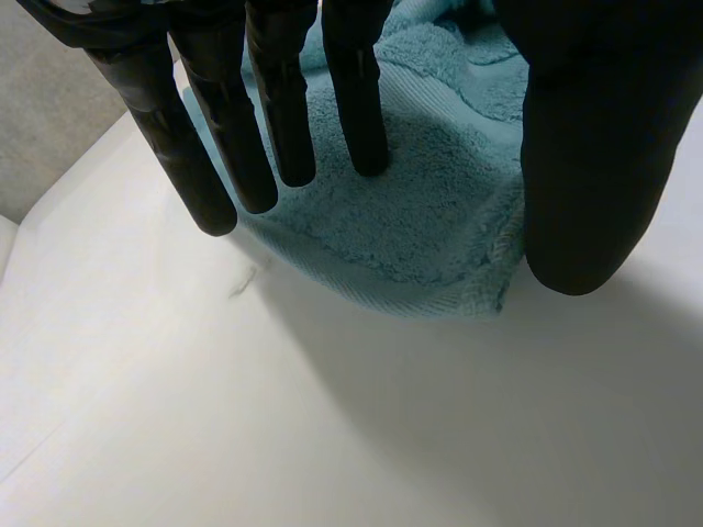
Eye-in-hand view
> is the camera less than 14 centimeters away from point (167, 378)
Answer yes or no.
No
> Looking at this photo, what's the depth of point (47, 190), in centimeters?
63.8 centimeters
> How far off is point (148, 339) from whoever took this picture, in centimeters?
22.2 centimeters
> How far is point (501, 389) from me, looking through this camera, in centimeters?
12.3 centimeters
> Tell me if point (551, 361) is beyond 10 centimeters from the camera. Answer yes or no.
Yes
